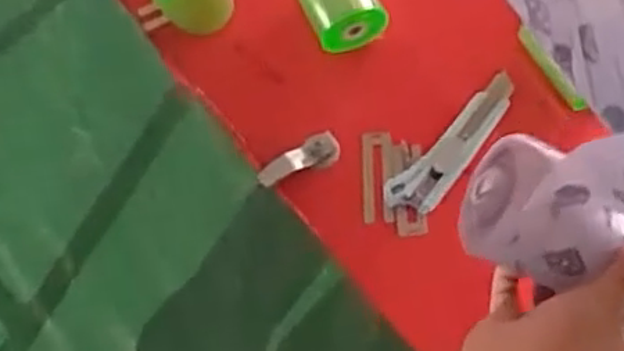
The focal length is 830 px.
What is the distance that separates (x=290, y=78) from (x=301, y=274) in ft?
2.142

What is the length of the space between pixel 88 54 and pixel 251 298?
535 mm

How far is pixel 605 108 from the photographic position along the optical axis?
1.430ft

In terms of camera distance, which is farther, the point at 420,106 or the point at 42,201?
the point at 42,201

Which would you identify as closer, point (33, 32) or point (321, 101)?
point (321, 101)

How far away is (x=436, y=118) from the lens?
753mm

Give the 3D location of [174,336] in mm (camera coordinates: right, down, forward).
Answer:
(-217, 260, 1420)

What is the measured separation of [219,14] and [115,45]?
2.663ft

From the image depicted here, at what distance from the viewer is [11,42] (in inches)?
62.87

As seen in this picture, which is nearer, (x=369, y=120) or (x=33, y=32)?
(x=369, y=120)

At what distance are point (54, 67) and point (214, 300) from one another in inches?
20.22

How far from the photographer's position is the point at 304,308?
4.392 ft

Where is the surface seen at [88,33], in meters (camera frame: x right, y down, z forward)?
(-0.391, -0.254, 1.569)

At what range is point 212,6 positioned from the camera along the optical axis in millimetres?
794

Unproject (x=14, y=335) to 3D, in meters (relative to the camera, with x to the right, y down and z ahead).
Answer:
(-0.474, 0.258, 1.467)

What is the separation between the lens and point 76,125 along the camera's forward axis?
1546 millimetres

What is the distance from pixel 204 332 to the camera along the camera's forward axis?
4.616ft

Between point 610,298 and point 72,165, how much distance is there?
1.213 m

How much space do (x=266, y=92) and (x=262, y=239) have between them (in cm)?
69.3

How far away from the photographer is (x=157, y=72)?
1532mm

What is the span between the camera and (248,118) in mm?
780
